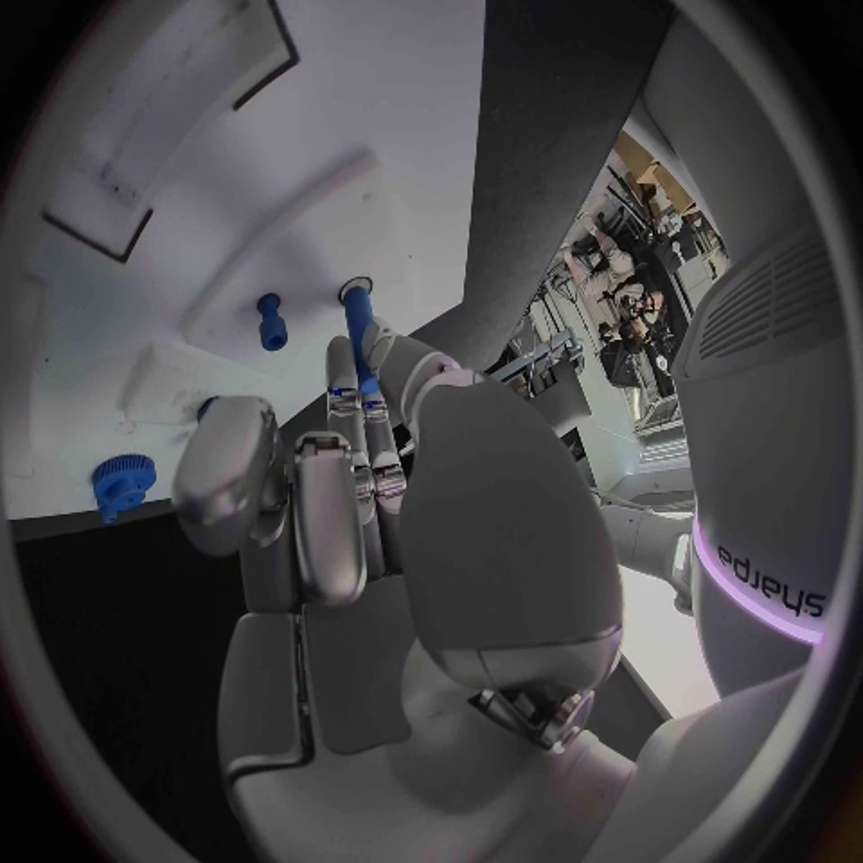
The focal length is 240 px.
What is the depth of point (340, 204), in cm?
8.2
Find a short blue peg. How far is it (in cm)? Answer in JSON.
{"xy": [270, 319], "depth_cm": 9.6}
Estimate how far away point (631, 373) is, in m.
2.24
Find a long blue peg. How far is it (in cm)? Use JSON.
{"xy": [358, 322], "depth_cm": 12.6}
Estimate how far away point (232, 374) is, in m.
0.13
